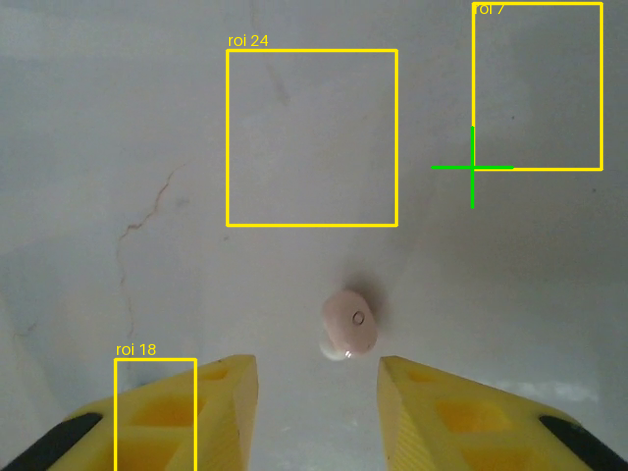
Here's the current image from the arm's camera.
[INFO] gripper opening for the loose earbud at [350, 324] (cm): 1.7
